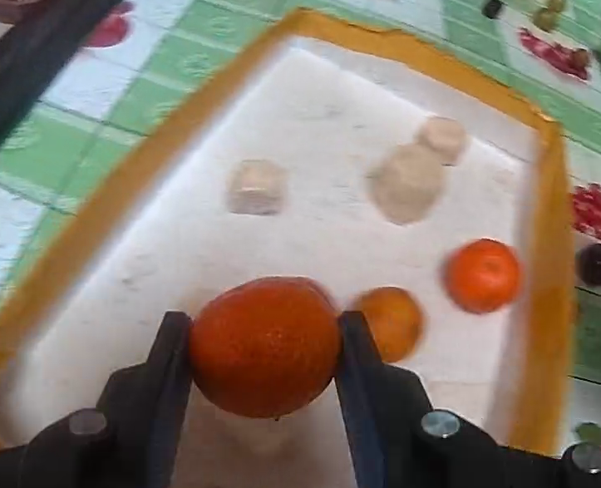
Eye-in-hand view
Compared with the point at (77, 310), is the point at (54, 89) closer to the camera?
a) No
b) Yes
a
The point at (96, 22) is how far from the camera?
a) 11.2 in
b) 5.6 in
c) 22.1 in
a
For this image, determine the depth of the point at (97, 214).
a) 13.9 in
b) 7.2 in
b
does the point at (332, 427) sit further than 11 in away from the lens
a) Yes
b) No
b
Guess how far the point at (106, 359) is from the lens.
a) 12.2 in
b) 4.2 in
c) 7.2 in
c
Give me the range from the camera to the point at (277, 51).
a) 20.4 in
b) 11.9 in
b
